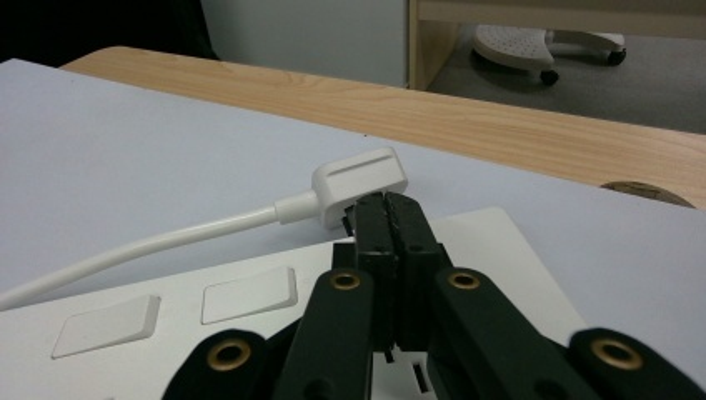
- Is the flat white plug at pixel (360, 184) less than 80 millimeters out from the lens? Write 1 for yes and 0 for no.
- 0
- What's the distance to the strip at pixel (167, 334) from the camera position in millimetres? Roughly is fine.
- 107 millimeters.
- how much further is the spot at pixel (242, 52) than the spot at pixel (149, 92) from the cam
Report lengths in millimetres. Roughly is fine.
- 1285 millimeters.
